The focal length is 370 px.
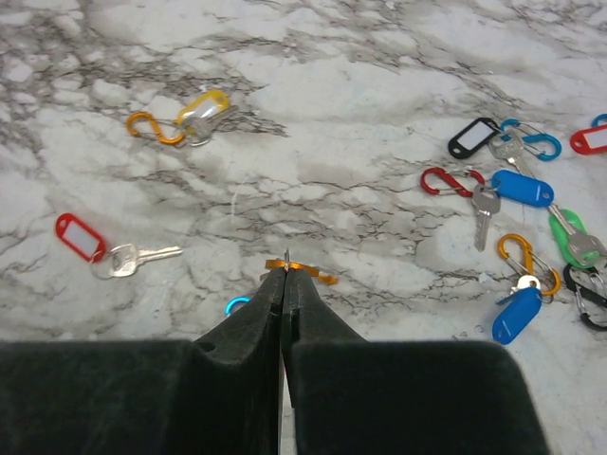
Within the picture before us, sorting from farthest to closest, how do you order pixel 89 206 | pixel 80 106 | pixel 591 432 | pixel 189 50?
pixel 189 50, pixel 80 106, pixel 89 206, pixel 591 432

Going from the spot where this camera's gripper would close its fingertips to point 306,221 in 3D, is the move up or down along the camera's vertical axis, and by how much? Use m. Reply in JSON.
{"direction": "up", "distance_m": 0.024}

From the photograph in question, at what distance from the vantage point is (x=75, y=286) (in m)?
0.27

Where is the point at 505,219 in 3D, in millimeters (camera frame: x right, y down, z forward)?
(154, -8, 285)

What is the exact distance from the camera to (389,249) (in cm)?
27.6

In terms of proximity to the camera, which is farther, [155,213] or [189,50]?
[189,50]

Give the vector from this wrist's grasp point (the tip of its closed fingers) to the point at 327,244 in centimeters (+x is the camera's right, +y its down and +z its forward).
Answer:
(2.3, -0.7, 12.9)

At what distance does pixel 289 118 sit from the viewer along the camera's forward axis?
320 millimetres

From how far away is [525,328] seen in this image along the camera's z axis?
0.26 meters

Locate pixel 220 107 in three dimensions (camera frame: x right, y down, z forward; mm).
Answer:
(-72, -104, 317)

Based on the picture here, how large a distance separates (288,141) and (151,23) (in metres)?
0.20

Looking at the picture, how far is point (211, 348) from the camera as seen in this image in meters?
0.07

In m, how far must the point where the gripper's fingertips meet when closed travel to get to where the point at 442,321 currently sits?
0.15

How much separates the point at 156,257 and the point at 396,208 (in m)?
0.18

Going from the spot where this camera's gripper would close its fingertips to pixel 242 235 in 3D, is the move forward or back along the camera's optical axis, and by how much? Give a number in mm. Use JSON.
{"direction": "forward", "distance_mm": 132}

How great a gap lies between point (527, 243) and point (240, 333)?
26.0 centimetres

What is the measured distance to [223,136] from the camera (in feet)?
1.03

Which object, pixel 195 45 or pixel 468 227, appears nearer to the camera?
pixel 468 227

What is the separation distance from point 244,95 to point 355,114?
99 millimetres

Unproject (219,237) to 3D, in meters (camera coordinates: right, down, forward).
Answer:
(-0.064, 0.006, 0.280)

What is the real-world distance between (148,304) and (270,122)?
17.4 centimetres

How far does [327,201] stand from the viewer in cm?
29.1

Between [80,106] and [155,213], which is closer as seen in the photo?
[155,213]

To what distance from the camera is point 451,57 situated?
1.131ft

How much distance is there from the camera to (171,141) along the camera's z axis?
30.7 centimetres

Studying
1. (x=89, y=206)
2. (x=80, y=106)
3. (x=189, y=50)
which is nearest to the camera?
(x=89, y=206)

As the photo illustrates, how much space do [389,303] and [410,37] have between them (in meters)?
0.26
